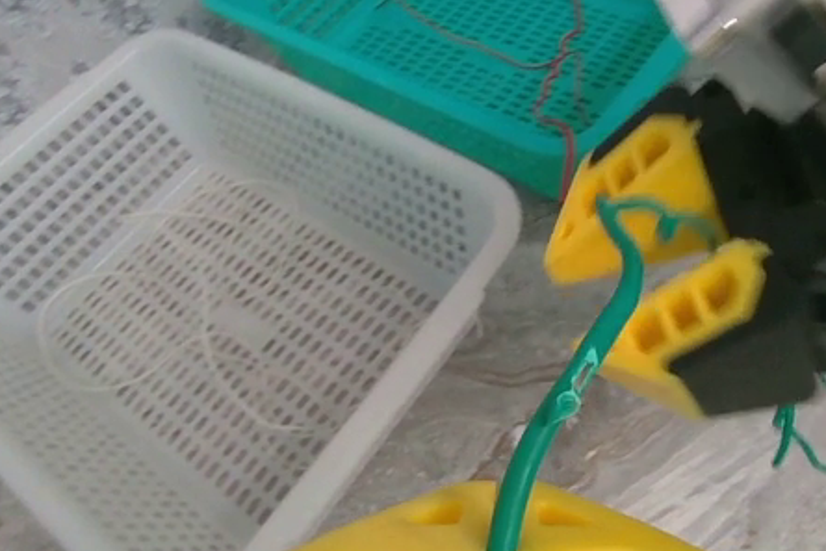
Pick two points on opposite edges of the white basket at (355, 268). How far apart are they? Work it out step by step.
Real size: about 26.3 cm
Edge pixels: (7, 481), (372, 116)
Size in the image = sqrt((372 - 7)^2 + (481 - 116)^2) = 516 px
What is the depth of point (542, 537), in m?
0.075
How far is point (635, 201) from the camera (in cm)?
21.4
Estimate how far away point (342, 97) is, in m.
0.526
